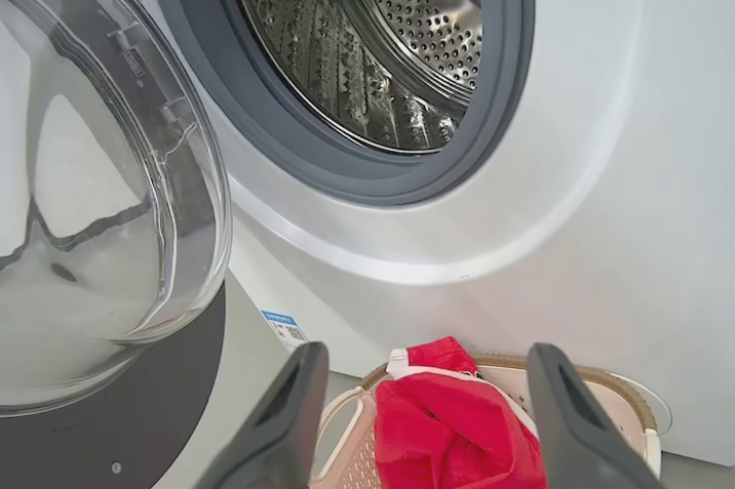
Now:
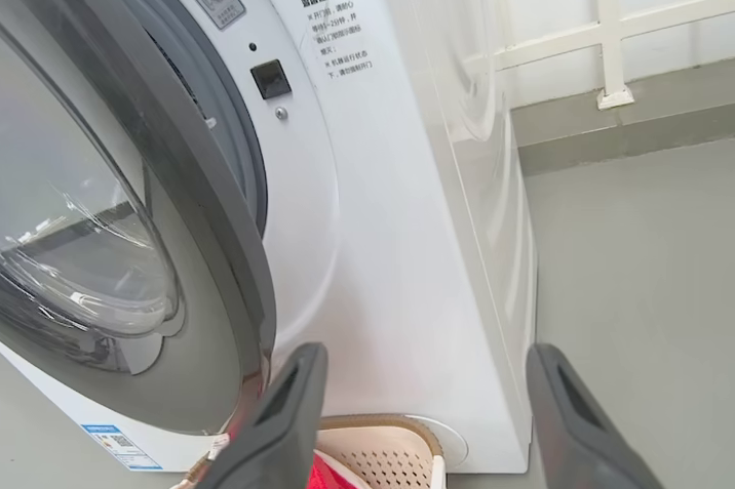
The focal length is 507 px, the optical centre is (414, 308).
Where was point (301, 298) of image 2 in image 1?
[532, 213]
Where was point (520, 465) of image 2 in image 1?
[731, 457]
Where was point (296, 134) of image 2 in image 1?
[592, 8]
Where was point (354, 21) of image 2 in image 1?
out of view
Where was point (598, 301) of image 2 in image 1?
out of view
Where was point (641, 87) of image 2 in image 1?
out of view
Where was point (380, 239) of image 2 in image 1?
[663, 158]
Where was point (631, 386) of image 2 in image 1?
out of view
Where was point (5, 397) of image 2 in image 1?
hidden
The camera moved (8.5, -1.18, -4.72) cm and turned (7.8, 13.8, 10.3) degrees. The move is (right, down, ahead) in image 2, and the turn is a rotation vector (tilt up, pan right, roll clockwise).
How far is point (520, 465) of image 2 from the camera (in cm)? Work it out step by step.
Match in image 1: (731, 457)
Lens distortion: small
With the camera's turn undone = (731, 457) rotated by (-7.8, -13.8, -10.3) degrees = (615, 468)
Disparity in x = 615 - 520 = 95 px
Pixels from centre = 615 - 414 = 201 px
Depth = (focal length × move right - pixels from centre × move ahead) / disparity = (507 × 8.5 - 201 × (-4.72)) / 95 = (4309.5 - (-948.72)) / 95 = 5258.22 / 95 = 55.3 cm
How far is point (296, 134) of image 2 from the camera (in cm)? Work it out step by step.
Match in image 1: (592, 8)
Lens distortion: small
With the camera's turn undone = (592, 8) rotated by (-7.8, -13.8, -10.3) degrees = (413, 91)
Disparity in x = 413 - 296 = 117 px
Pixels from centre = 413 - 414 = -1 px
Depth = (focal length × move right - pixels from centre × move ahead) / disparity = (507 × 8.5 - (-1) × (-4.72)) / 117 = (4309.5 - 4.72) / 117 = 4304.78 / 117 = 36.8 cm
